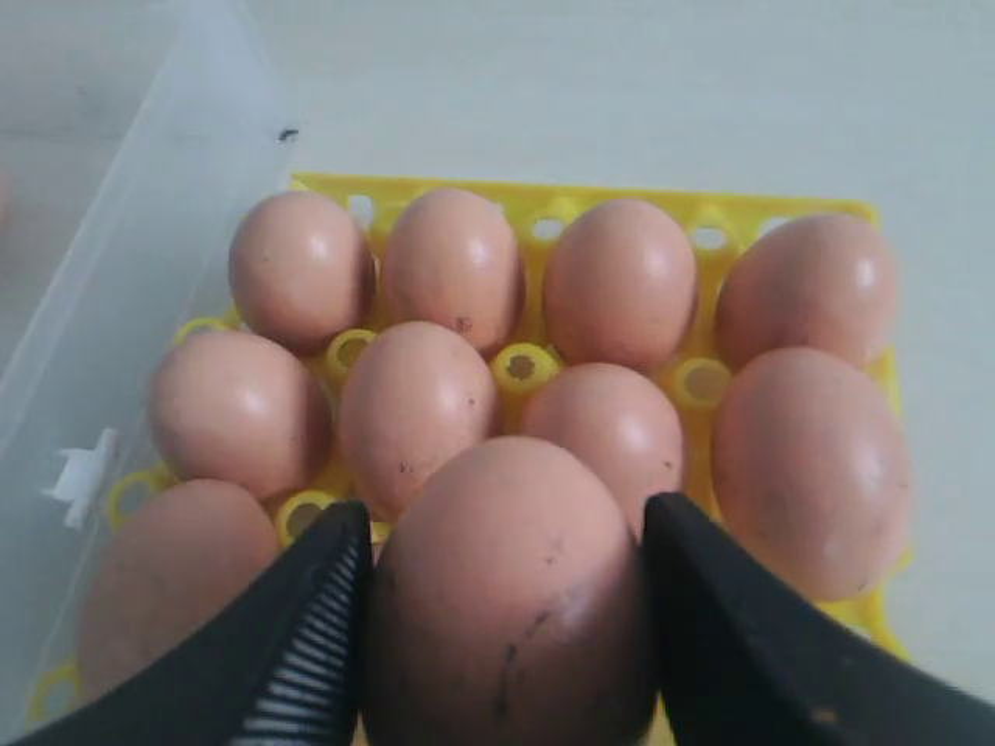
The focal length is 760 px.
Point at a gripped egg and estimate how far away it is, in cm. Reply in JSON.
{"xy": [507, 623], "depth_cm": 8.9}
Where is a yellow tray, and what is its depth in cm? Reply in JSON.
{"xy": [729, 207], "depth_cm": 24.0}
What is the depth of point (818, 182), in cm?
28.4
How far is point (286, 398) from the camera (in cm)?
19.1
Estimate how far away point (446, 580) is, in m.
0.092
